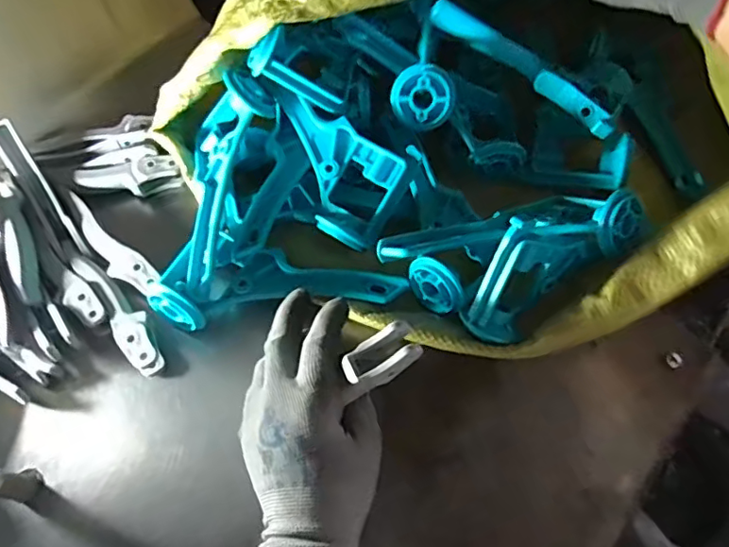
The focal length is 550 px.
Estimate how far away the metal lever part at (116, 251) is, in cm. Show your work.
Edges: (68, 195), (158, 280)
Actual size ~ 9.2 cm
Size in pixels = sqrt((158 - 68)**2 + (280 - 195)**2) = 124 px
Distance from the camera = focal length * actual size / size in pixels = 550 * 9.2 / 124 = 40.8 cm
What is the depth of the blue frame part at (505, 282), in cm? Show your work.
Edges: (380, 260), (638, 197)
Actual size ~ 18.0 cm
Size in pixels = sqrt((638 - 380)**2 + (260 - 197)**2) = 266 px
Distance from the camera = focal length * actual size / size in pixels = 550 * 18.0 / 266 = 37.2 cm
